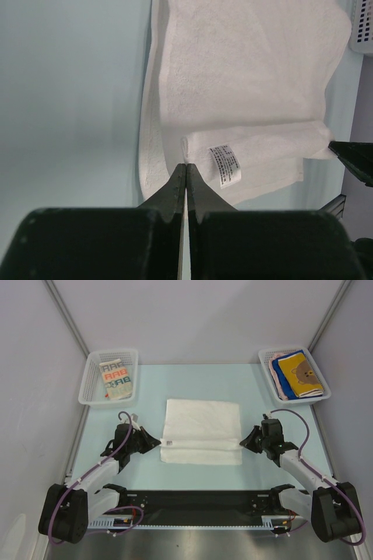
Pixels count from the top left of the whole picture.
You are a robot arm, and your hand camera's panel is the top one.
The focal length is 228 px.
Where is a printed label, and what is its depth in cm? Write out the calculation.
Position in the image: (226, 166)
Edge pixels: (220, 146), (232, 183)
Span in pixels = √((232 − 220)² + (183 − 146)²) = 39 px
Physical span ≈ 3.1 cm
Depth = focal length × physical span / span in pixels = 228 × 3.1 / 39 = 18.1 cm
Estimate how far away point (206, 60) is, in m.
0.21
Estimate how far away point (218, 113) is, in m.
0.23
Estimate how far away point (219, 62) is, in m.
0.23
